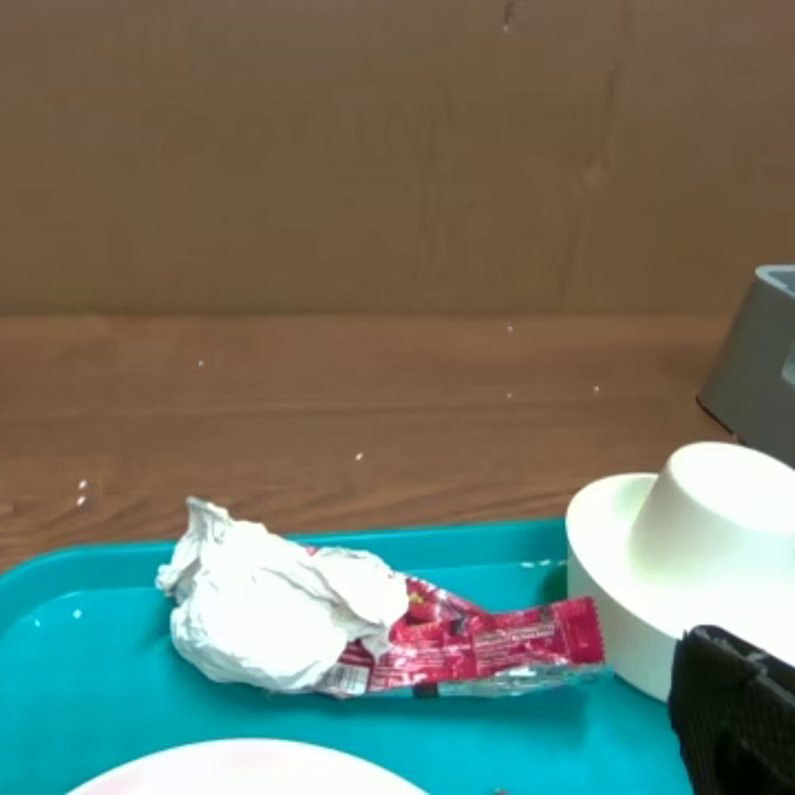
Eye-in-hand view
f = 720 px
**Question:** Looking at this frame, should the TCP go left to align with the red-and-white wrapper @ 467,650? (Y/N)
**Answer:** N

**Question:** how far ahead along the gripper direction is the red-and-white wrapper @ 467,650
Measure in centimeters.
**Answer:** 13.9 centimeters

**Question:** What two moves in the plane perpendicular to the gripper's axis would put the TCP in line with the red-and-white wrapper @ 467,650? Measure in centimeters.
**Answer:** 5.3 centimeters to the right / 14.0 centimeters down

